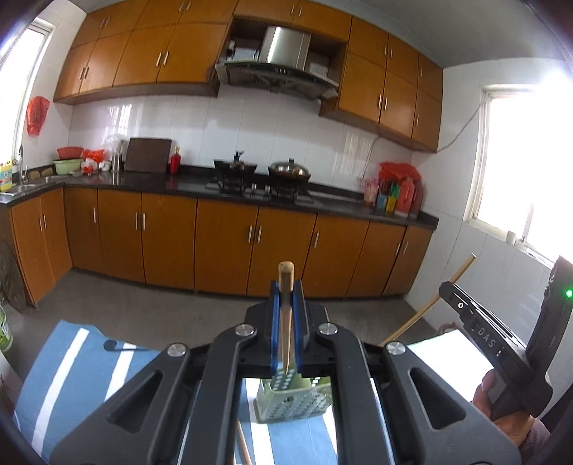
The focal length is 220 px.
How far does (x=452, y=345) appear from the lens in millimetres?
491

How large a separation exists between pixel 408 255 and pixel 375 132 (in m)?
1.139

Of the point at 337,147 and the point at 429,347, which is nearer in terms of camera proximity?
the point at 429,347

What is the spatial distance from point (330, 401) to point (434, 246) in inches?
72.52

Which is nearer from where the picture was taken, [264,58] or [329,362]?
[329,362]

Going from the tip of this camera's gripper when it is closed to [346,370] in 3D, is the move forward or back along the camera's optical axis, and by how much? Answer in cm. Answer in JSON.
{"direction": "back", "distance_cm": 7.5}

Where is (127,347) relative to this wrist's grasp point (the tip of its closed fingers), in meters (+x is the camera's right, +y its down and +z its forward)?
(-0.326, 0.201, 0.189)

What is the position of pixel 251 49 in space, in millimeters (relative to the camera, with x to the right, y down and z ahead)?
(-287, -1551, 1350)

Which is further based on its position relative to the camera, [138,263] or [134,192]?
[138,263]

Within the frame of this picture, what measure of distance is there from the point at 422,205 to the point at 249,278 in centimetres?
168.6

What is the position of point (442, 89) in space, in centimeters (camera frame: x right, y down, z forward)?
(154.0, -141.9, 139.5)

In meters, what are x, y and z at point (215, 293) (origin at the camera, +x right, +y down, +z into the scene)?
(-0.522, 0.444, 1.521)

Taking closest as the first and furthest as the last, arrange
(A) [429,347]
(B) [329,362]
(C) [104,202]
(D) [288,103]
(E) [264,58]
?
(B) [329,362] < (A) [429,347] < (C) [104,202] < (E) [264,58] < (D) [288,103]

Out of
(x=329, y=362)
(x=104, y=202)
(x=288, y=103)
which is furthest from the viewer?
(x=288, y=103)

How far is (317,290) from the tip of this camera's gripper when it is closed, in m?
1.549

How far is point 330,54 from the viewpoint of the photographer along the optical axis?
4.641ft

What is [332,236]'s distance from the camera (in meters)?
1.456

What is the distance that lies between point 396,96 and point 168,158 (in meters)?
1.929

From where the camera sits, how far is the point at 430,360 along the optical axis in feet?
1.444

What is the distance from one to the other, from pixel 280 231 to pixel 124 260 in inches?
44.27

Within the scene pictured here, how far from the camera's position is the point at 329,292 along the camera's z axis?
1.632m

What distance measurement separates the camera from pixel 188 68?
1048 mm

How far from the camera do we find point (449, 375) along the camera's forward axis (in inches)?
14.80

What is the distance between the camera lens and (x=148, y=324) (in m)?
1.065

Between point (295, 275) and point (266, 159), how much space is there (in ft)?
3.116

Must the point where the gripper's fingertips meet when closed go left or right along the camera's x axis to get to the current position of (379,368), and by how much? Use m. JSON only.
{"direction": "right", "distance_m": 0.033}

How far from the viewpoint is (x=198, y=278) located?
138.8 cm
